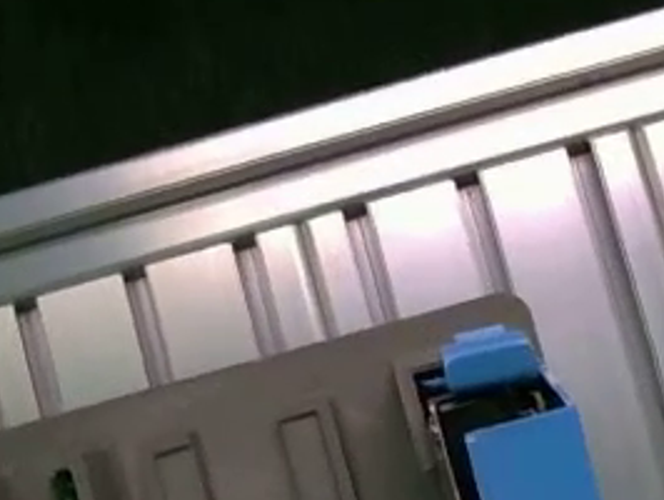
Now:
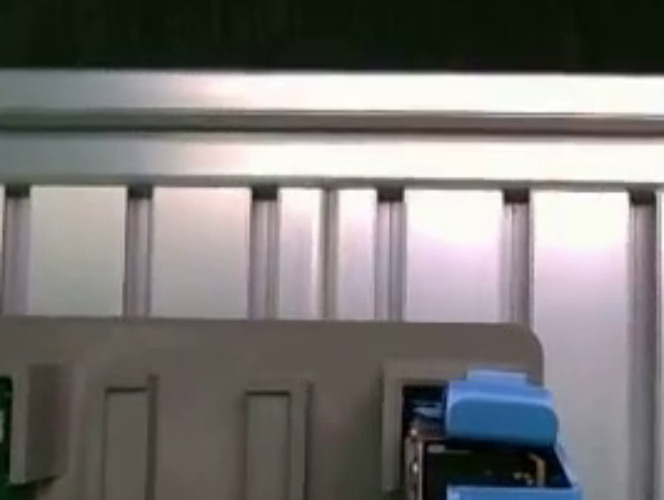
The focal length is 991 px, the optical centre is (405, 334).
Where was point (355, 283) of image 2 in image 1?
[348, 299]
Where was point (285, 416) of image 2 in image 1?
[318, 432]
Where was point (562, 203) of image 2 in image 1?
[509, 174]
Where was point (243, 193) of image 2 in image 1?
[225, 248]
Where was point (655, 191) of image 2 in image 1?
[588, 139]
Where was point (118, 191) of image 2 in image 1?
[114, 279]
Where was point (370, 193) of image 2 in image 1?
[337, 215]
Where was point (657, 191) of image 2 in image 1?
[590, 138]
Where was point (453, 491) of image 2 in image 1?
[469, 436]
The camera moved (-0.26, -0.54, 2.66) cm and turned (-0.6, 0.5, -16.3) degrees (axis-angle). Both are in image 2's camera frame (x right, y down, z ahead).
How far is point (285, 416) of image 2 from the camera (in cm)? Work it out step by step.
In image 1: (318, 432)
Lens distortion: small
With the camera's turn undone = (318, 432) rotated by (0.6, -0.5, 16.3) degrees = (287, 392)
Shift in y = 392 - 416 = -24 px
Pixels from centre = 392 - 334 = 58 px
Depth = (focal length * move down - pixels from centre * move ahead) / shift = (991 * (-0.54) - 58 * 2.66) / (-24) = (-535.14 - 154.28) / (-24) = -689.42 / (-24) = 28.7 cm
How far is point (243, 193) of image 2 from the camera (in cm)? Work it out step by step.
In image 1: (225, 248)
Lens distortion: small
With the camera's turn undone = (225, 248) rotated by (0.6, -0.5, 16.3) degrees = (249, 189)
Shift in x = 249 - 243 = 6 px, too small to triangulate
Estimated depth ≈ 31.2 cm
